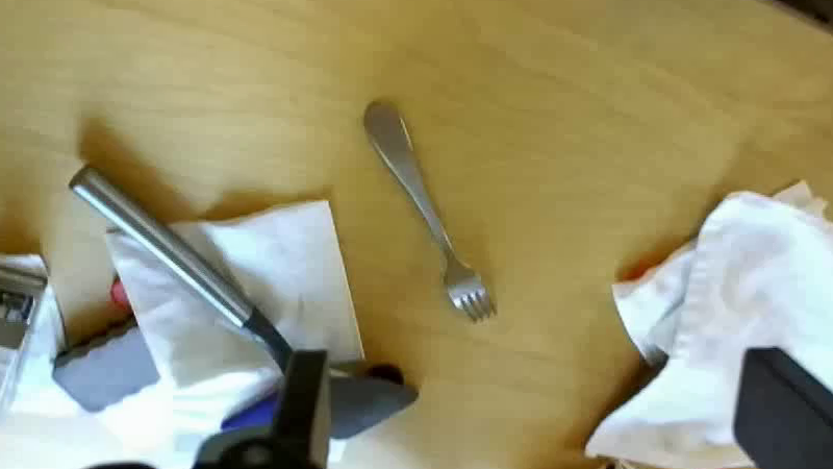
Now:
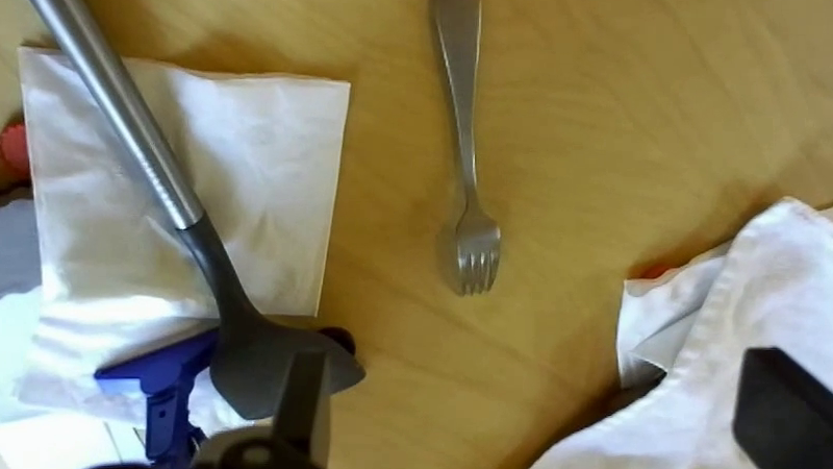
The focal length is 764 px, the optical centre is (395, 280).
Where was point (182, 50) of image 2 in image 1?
[206, 209]
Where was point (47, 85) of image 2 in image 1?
[127, 255]
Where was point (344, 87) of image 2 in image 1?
[322, 203]
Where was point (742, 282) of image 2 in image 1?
[720, 267]
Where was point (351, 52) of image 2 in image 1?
[321, 180]
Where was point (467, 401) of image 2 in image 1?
[514, 399]
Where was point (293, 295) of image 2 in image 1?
[341, 348]
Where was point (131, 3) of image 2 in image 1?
[164, 190]
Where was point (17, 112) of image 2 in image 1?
[115, 274]
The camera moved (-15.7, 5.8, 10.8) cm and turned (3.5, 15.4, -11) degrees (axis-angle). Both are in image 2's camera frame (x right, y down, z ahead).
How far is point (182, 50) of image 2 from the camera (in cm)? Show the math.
In image 1: (206, 209)
Lens distortion: small
Corrected for the turn = (206, 209) rotated by (-3.5, -15.4, 11) degrees = (-15, 191)
Disparity in x = -15 - 182 = -197 px
Pixels from centre = -15 - 395 = -410 px
Depth = (focal length · move right - pixels from centre · move ahead) / disparity = (764 · (-15.7) - (-410) · 10.8) / (-197) = (-11994.8 - (-4428)) / (-197) = -7566.8 / (-197) = 38.4 cm
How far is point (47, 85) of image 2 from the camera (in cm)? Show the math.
In image 1: (127, 255)
Lens distortion: small
Corrected for the turn = (127, 255) rotated by (-3.5, -15.4, 11) degrees = (-125, 222)
Disparity in x = -125 - 47 = -172 px
Pixels from centre = -125 - 395 = -520 px
Depth = (focal length · move right - pixels from centre · move ahead) / disparity = (764 · (-15.7) - (-520) · 10.8) / (-172) = (-11994.8 - (-5616)) / (-172) = -6378.8 / (-172) = 37.1 cm
